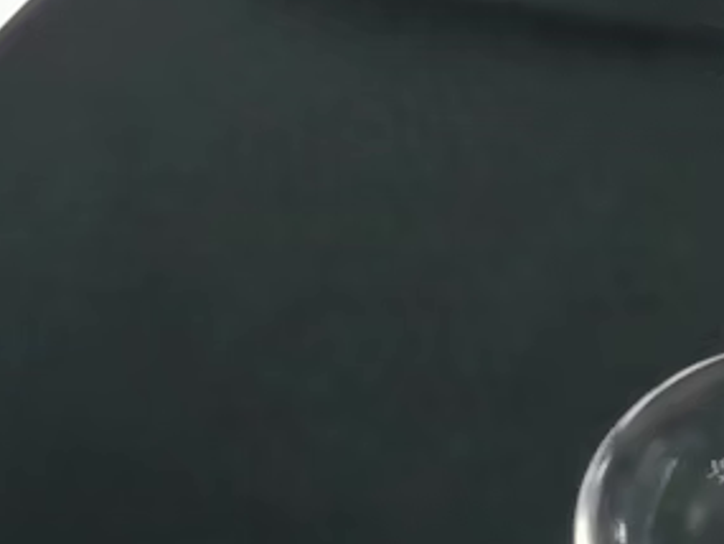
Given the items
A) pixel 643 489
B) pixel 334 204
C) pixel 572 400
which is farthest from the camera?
pixel 334 204

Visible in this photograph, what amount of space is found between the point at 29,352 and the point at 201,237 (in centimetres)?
5.8

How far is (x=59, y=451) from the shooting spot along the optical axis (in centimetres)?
42.4

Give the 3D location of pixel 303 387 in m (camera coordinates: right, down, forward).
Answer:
(-0.015, 0.031, 0.413)

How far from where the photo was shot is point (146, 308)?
45.2 centimetres

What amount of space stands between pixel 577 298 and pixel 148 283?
13.0 centimetres

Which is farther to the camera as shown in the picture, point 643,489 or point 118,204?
point 118,204

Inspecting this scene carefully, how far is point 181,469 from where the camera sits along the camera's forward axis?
1.335 feet

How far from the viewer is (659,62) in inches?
18.06

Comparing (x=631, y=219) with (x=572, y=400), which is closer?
(x=572, y=400)

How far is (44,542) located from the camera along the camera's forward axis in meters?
0.404

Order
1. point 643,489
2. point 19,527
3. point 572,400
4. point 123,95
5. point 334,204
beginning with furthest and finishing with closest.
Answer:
1. point 123,95
2. point 334,204
3. point 19,527
4. point 572,400
5. point 643,489

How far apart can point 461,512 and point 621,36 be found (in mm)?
174

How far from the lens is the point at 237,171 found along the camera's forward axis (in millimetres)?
481

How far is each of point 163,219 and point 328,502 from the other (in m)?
0.127

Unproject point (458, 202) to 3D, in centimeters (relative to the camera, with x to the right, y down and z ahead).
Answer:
(2.7, -2.0, 44.4)

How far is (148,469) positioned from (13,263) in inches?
4.03

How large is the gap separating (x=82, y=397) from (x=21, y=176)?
105mm

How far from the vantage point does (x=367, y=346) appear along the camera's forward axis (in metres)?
0.416

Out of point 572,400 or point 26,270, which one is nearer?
point 572,400

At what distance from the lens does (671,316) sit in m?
0.391

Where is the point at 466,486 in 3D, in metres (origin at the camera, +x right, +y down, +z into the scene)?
(0.025, 0.052, 0.375)

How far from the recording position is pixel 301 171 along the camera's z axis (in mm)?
473
